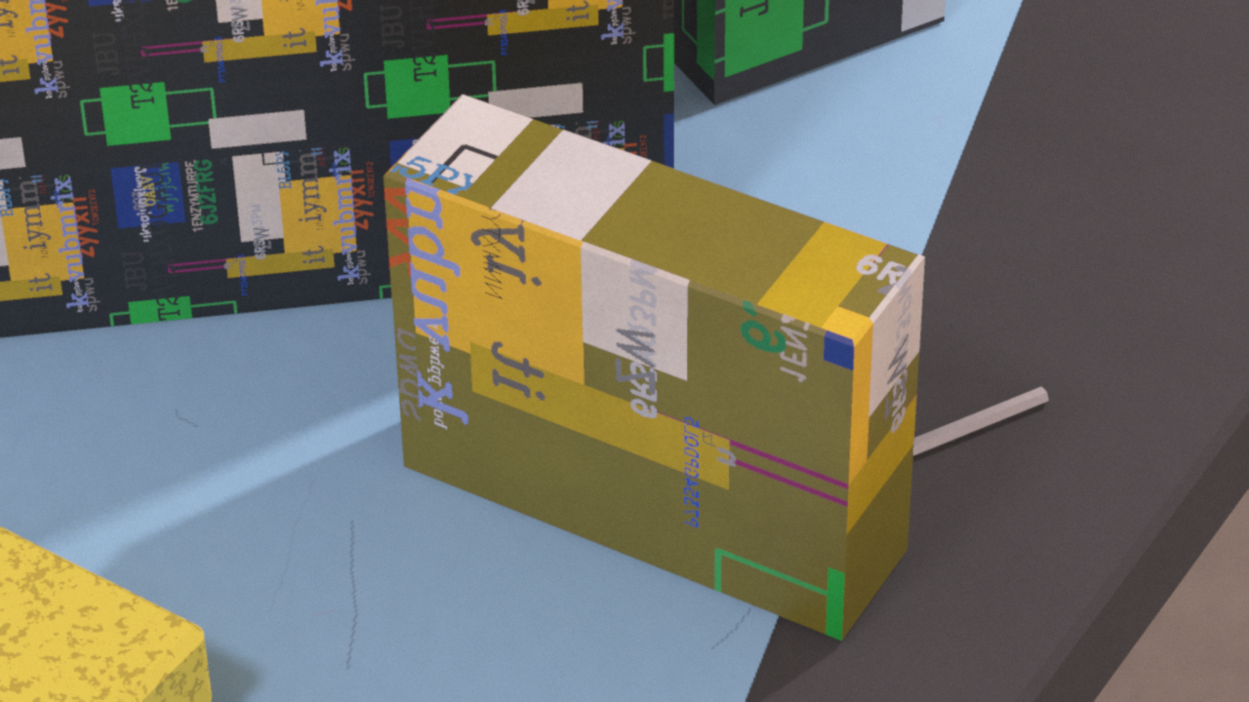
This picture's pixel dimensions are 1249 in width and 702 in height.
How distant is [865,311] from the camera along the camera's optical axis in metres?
0.61

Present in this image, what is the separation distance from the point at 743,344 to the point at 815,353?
14 millimetres

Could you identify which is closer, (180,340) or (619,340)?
(619,340)

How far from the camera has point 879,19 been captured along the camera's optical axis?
776 millimetres

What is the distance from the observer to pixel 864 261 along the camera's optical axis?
0.62 meters

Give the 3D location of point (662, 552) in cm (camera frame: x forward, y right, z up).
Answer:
(66.2, 0.7, -3.6)

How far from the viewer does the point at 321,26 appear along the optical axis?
0.68 metres

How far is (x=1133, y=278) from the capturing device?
726 mm

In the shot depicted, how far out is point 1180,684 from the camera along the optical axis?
187.2 cm

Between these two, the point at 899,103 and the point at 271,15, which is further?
the point at 899,103

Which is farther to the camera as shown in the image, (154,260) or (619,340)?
(154,260)

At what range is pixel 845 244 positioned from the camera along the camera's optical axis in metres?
0.62

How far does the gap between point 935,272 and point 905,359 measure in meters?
0.10

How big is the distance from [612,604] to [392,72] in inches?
4.26

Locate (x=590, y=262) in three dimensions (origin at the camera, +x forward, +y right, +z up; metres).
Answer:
(0.625, -0.006, 0.015)

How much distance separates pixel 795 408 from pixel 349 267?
5.01 inches

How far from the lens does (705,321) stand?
62.0cm
